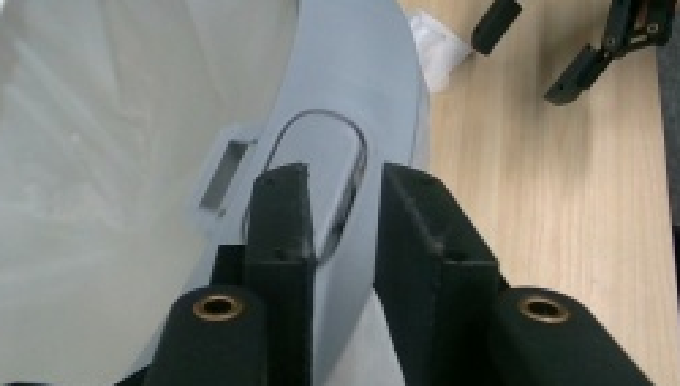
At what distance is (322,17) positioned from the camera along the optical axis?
0.537 feet

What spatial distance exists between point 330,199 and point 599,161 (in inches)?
13.29

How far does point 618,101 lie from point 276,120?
1.182ft

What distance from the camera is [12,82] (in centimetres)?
22.5

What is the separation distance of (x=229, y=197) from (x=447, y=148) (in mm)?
319

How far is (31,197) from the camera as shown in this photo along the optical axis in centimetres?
23.9

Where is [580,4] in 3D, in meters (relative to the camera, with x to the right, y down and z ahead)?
(0.189, -0.150, 0.477)

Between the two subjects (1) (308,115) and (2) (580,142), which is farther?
(2) (580,142)

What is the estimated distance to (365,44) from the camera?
16.0 cm

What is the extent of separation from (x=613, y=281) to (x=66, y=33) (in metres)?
0.34

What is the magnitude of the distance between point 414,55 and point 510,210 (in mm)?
262

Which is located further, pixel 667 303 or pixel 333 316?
pixel 667 303

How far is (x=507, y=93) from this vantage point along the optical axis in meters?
0.45

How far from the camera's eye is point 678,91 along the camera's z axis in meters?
1.18

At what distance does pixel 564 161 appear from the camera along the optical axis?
0.42m

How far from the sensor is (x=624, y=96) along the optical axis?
0.43 metres

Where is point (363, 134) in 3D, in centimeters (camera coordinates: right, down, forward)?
(0.5, -1.5, 14.7)

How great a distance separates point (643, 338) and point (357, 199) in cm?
30.0

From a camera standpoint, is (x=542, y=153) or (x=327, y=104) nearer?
(x=327, y=104)

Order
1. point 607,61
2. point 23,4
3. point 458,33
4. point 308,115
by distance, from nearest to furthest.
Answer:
point 308,115
point 23,4
point 607,61
point 458,33

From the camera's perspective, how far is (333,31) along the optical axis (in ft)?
0.53

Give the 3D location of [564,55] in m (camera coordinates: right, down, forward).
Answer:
(0.168, -0.104, 0.456)

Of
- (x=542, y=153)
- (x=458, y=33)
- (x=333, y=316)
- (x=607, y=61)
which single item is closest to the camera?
(x=333, y=316)
